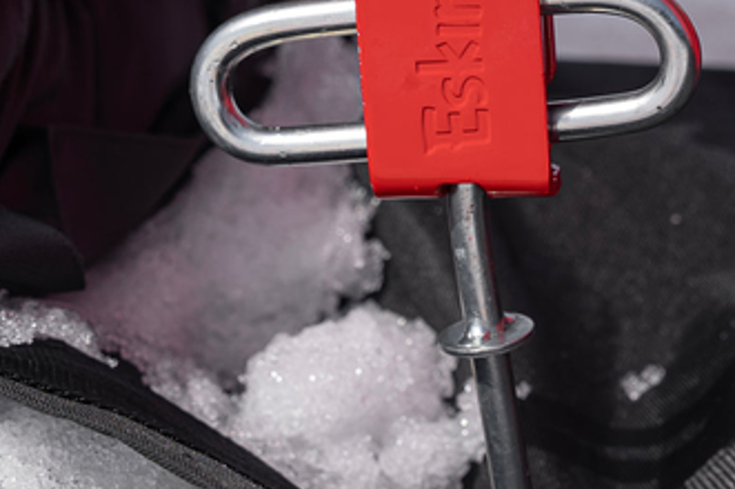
Input: How much distance lies between the red anchor install adaptor @ <454, 21> and the point at <400, 85>, point to point? Use m. Tell me briefly.
Output: ~0.02 m
Input: Depth of the steel handle loop @ <343, 23> from the viewer? Use m. Tell me briefly.
Output: 0.48 m or so.
Input: For the point at <658, 245> and the point at <41, 387>, how much farther from the camera is the first? Use m. Tell me briefly.
Output: 0.14 m, approximately.
Input: Camera distance of the red anchor install adaptor @ <454, 21>? Use m. Tell me briefly.
Output: It's 0.47 m away.
Input: Camera-to-point at <263, 223> range? Use m. Tell me briefly.
Output: Looks like 0.62 m.
Input: Need depth of the point at <400, 85> from the camera. Use m. Tell me briefly.
Output: Roughly 0.48 m from the viewpoint.
